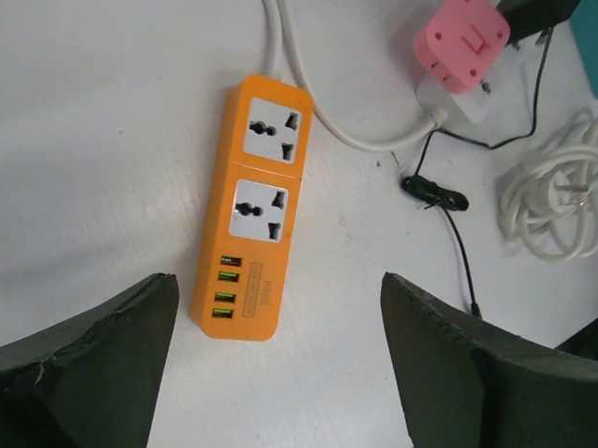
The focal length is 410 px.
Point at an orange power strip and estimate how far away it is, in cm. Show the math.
Position in the image: (250, 222)
Endpoints: (230, 338), (273, 80)
Span in pixels = sqrt((273 - 230)^2 + (338 - 80)^2) = 262 px
True span: about 15.7 cm
Distance = focal length * true span / span in pixels = 410 * 15.7 / 262 = 24.6 cm
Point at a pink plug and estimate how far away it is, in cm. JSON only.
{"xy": [461, 40], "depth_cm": 28.7}
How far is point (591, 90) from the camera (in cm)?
41.0
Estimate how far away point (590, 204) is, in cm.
37.1
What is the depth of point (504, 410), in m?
0.066
